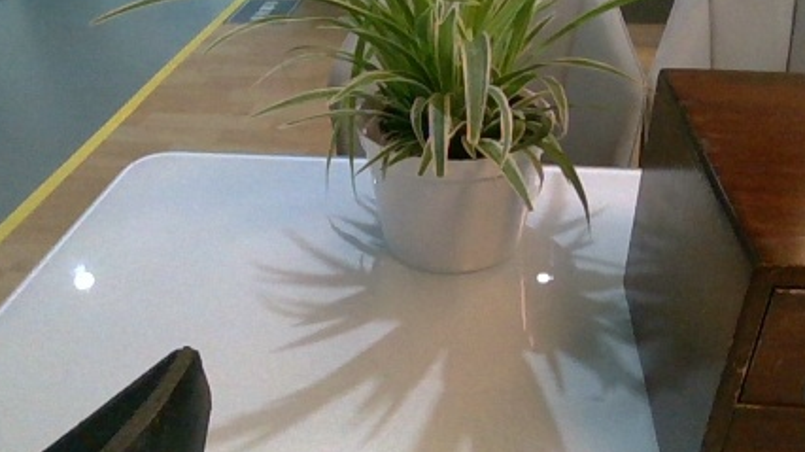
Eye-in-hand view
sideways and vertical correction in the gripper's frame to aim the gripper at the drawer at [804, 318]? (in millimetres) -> It's 168 millimeters right and 154 millimeters down in the gripper's frame.
